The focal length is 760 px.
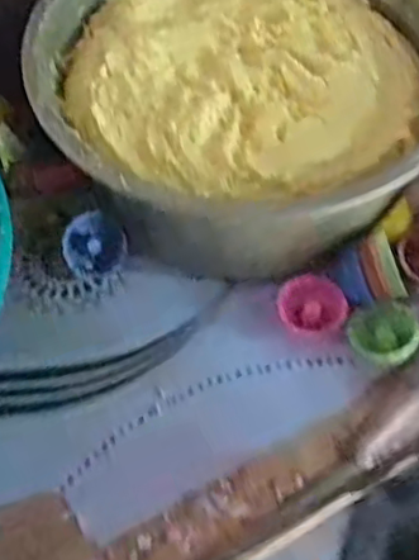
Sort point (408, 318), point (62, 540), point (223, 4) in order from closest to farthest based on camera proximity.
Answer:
point (62, 540), point (408, 318), point (223, 4)

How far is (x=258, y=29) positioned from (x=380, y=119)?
16.4 centimetres

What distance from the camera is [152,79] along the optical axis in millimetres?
697

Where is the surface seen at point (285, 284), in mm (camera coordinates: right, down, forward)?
(73, 4, 737)

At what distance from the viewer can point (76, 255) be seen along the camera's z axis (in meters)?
0.739

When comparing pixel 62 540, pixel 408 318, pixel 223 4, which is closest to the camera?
pixel 62 540

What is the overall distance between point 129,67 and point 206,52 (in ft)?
0.256

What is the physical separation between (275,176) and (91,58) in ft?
0.752

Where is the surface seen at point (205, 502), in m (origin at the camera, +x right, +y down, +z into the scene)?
(-0.003, 0.180, 0.640)

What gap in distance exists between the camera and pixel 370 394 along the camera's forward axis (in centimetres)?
66.7

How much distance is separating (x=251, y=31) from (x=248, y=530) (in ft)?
1.529

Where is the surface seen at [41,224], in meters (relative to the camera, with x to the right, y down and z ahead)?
(-0.172, -0.057, 0.774)

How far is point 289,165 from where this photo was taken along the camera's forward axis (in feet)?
2.138

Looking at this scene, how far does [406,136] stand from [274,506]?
13.34 inches

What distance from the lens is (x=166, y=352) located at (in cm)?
72.5

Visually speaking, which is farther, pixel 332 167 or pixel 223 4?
pixel 223 4

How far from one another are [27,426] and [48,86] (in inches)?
12.01

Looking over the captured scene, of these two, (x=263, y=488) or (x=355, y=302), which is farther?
(x=355, y=302)

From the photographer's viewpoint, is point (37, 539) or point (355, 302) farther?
point (355, 302)

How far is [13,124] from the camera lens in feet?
2.662

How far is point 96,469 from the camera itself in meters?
0.658

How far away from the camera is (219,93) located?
27.36 inches

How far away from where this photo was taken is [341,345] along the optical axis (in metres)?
0.707
